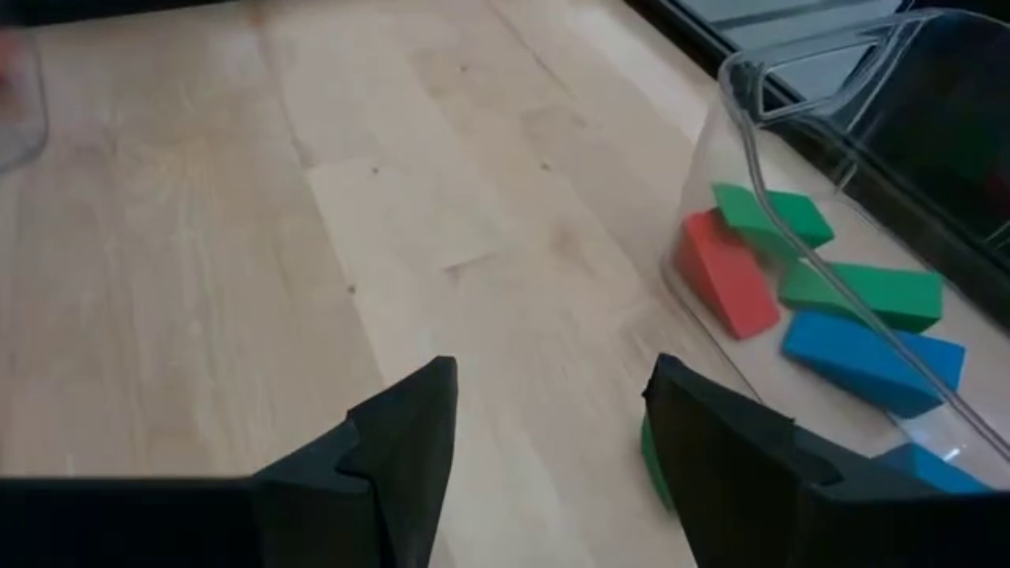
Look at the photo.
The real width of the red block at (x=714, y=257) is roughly 3 cm.
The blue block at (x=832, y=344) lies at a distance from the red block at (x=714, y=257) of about 7 cm.
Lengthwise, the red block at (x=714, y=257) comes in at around 7 cm.
